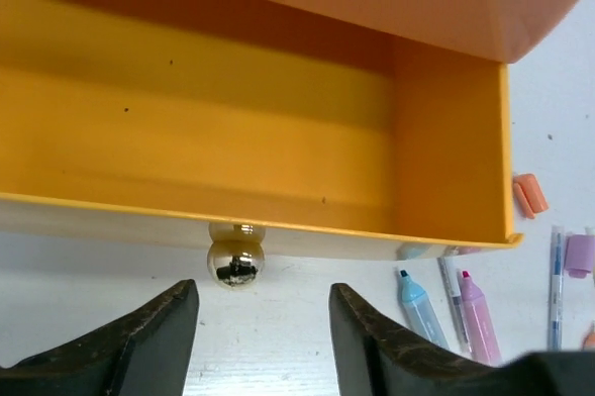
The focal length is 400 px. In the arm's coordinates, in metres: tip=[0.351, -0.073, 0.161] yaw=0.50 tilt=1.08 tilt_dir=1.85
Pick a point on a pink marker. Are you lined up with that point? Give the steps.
Pink marker: at (478, 322)
Going straight down, the gripper lands at: (256, 291)
Error right in the image ≈ 0.256 m
Error up in the image ≈ -0.021 m
Image right, in the arm's axes = (cos(yaw), sin(yaw)) = (cos(0.50), sin(0.50)) = (0.878, 0.479)
Image up, in the arm's axes = (-sin(yaw), cos(yaw)) = (-0.479, 0.878)
Move = error right × image right + error up × image up = 0.256 × (0.878, 0.479) + (-0.021) × (-0.479, 0.878) = (0.235, 0.104) m
Target = tip + move = (0.351, -0.073) + (0.235, 0.104) = (0.586, 0.031) m
Distance to move = √(0.235² + 0.104²) = 0.257 m
Lined up (within 0.02 m)? 0.257 ≥ 0.02, so no
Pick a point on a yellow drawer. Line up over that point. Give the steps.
Yellow drawer: at (197, 111)
Going straight down, the gripper lands at: (256, 291)
Error right in the image ≈ -0.019 m
Error up in the image ≈ 0.088 m
Image right, in the arm's axes = (cos(yaw), sin(yaw)) = (cos(0.50), sin(0.50)) = (0.878, 0.479)
Image up, in the arm's axes = (-sin(yaw), cos(yaw)) = (-0.479, 0.878)
Move = error right × image right + error up × image up = -0.019 × (0.878, 0.479) + 0.088 × (-0.479, 0.878) = (-0.059, 0.068) m
Target = tip + move = (0.351, -0.073) + (-0.059, 0.068) = (0.292, -0.005) m
Distance to move = √((-0.059)² + 0.068²) = 0.090 m
Lined up before the move (within 0.02 m)? 0.090 ≥ 0.02, so no
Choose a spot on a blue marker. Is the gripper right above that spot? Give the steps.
Blue marker: at (423, 323)
Going straight down, the gripper lands at: (256, 291)
Error right in the image ≈ 0.193 m
Error up in the image ≈ -0.021 m
Image right, in the arm's axes = (cos(yaw), sin(yaw)) = (cos(0.50), sin(0.50)) = (0.878, 0.479)
Image up, in the arm's axes = (-sin(yaw), cos(yaw)) = (-0.479, 0.878)
Move = error right × image right + error up × image up = 0.193 × (0.878, 0.479) + (-0.021) × (-0.479, 0.878) = (0.180, 0.074) m
Target = tip + move = (0.351, -0.073) + (0.180, 0.074) = (0.531, 0.001) m
Distance to move = √(0.180² + 0.074²) = 0.195 m
Lined up (within 0.02 m)? 0.195 ≥ 0.02, so no
